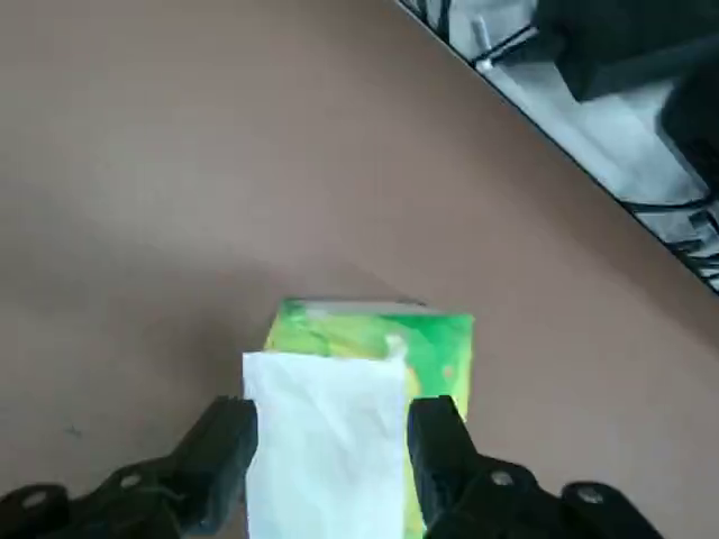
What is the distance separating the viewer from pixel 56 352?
229mm

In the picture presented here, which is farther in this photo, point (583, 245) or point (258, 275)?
point (583, 245)

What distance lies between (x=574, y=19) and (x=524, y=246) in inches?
5.95

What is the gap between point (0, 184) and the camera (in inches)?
8.76

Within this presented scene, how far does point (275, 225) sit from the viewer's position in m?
0.26

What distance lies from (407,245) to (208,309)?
12.9cm

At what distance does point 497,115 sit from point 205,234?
0.21 metres

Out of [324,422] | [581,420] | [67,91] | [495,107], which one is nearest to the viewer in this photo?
[324,422]

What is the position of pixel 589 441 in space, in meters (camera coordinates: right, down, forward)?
(0.171, 0.127, 0.326)

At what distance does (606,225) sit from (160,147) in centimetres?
31.4

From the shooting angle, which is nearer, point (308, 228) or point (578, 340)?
point (308, 228)

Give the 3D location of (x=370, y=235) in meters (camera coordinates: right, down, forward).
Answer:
(0.005, -0.025, 0.278)

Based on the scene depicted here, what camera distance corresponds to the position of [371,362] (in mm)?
207

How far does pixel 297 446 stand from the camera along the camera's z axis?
0.21 meters

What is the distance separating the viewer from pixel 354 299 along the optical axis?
275 mm

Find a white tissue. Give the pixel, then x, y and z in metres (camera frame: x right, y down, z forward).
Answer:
(326, 449), at (-0.017, 0.083, 0.205)

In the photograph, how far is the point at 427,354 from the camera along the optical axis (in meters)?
0.22

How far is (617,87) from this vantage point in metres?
0.29
